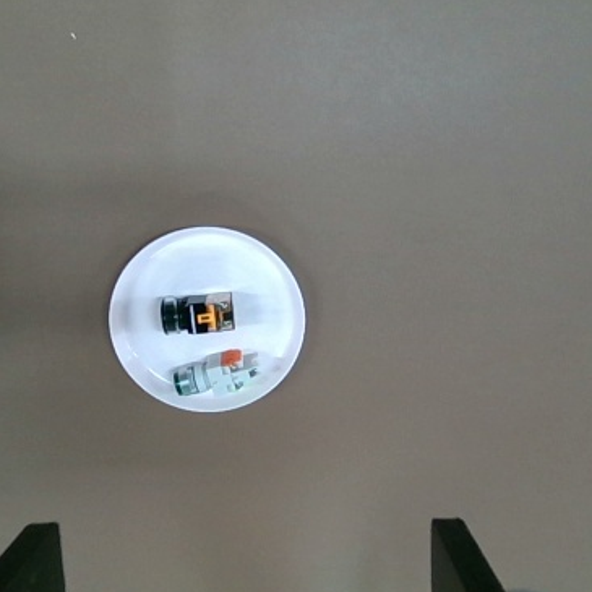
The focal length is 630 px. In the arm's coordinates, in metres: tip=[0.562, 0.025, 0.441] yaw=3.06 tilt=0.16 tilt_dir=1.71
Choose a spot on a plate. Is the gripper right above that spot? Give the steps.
Plate: at (237, 260)
Where the gripper would land: (254, 240)
Offset right in the picture ≈ -0.015 m
Offset up in the picture ≈ -0.019 m
Picture right, in the arm's axes = (cos(yaw), sin(yaw)) = (cos(3.06), sin(3.06)) = (-0.997, 0.082)
Picture up, in the arm's axes = (-sin(yaw), cos(yaw)) = (-0.082, -0.997)
Move = offset right * picture right + offset up * picture up = -0.015 * (-0.997, 0.082) + (-0.019) * (-0.082, -0.997) = (0.017, 0.018) m
New position = tip + move = (0.562, 0.025) + (0.017, 0.018) = (0.579, 0.043) m
Length of the move = sqrt(0.017^2 + 0.018^2) = 0.025 m
Lined up (within 0.02 m)? 0.025 >= 0.02, so no
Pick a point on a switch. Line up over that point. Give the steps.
Switch: at (198, 310)
Where the gripper would land: (254, 240)
Offset right in the picture ≈ -0.051 m
Offset up in the picture ≈ -0.059 m
Picture right, in the arm's axes = (cos(yaw), sin(yaw)) = (cos(3.06), sin(3.06)) = (-0.997, 0.082)
Picture up, in the arm's axes = (-sin(yaw), cos(yaw)) = (-0.082, -0.997)
Move = offset right * picture right + offset up * picture up = -0.051 * (-0.997, 0.082) + (-0.059) * (-0.082, -0.997) = (0.056, 0.055) m
New position = tip + move = (0.562, 0.025) + (0.056, 0.055) = (0.618, 0.080) m
Length of the move = sqrt(0.056^2 + 0.055^2) = 0.078 m
Already lined up (within 0.02 m)? 0.078 >= 0.02, so no
